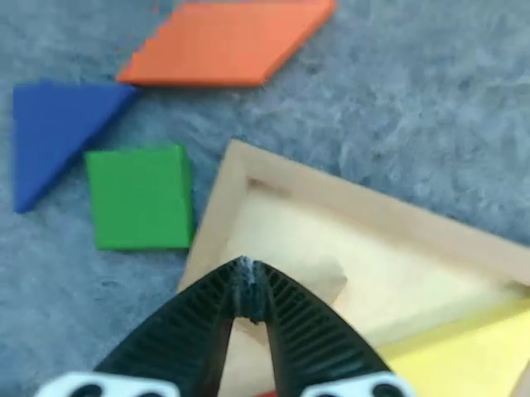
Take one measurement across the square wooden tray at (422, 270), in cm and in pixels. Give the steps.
True size ≈ 9.4 cm
Opposite edges: (204, 214), (481, 312)
Apparent size = sqrt((481 - 204)^2 + (312 - 214)^2) = 294 px
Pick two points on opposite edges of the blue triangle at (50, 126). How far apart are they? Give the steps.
True size ≈ 3.2 cm
Opposite edges: (13, 92), (79, 152)
Apparent size = sqrt((79 - 13)^2 + (152 - 92)^2) = 89 px
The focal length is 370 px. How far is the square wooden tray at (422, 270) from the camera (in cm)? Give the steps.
Distance from the camera = focal length * true size / apparent size = 370 * 9.4 / 294 = 11.8 cm
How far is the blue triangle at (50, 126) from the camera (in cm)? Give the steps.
Distance from the camera = focal length * true size / apparent size = 370 * 3.2 / 89 = 13.3 cm
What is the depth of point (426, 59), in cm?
11.8
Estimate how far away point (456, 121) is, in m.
0.118
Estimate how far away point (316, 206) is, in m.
0.121
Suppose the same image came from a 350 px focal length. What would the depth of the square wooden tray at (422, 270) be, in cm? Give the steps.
Distance from the camera = focal length * true size / apparent size = 350 * 9.4 / 294 = 11.2 cm
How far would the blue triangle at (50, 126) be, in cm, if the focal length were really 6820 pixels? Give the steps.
Distance from the camera = focal length * true size / apparent size = 6820 * 3.2 / 89 = 245.2 cm
